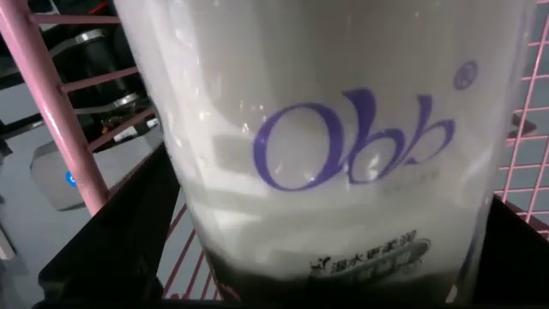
Question: what is distance between pixel x=81, y=75 and pixel x=110, y=53
Report lengths in cm. No need to be exact.
Answer: 9 centimetres

Question: how far between pixel x=51, y=33 and pixel x=57, y=196
Report lengths in cm. No need to be exact.
Answer: 41 centimetres

Question: Is pixel x=57, y=196 nearer to the camera than pixel x=51, y=33, or the other way round?
Answer: pixel x=51, y=33

Question: From the viewpoint of this shot, is pixel x=81, y=75 under 100 centimetres away?
Answer: yes

Question: Find how much deeper pixel x=66, y=196 is than pixel x=98, y=111 in this image. Report lengths in cm. No need to be exact.
Answer: 10 centimetres

Question: Checking: how far is pixel x=106, y=39 from my camera right now in cm? No need to be exact.
Answer: 61 centimetres

Question: Please report the distance between the lens and pixel x=110, y=53. Report lengths in cm. No need to be exact.
Answer: 62 centimetres

